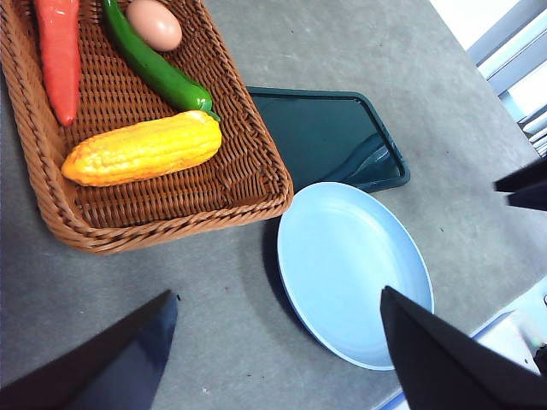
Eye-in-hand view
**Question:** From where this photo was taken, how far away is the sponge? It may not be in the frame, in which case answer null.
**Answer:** null

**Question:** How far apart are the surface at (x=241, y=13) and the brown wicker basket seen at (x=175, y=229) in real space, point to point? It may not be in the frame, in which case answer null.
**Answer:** ~16.5 inches

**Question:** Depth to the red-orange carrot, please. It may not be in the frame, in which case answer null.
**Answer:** ~12.5 inches

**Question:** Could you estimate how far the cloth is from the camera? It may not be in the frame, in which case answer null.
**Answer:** null

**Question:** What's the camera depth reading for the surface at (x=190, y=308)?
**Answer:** ~12.5 inches

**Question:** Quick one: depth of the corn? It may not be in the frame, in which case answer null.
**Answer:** ~11.6 inches

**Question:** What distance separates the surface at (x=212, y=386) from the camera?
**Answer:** ~11.7 inches

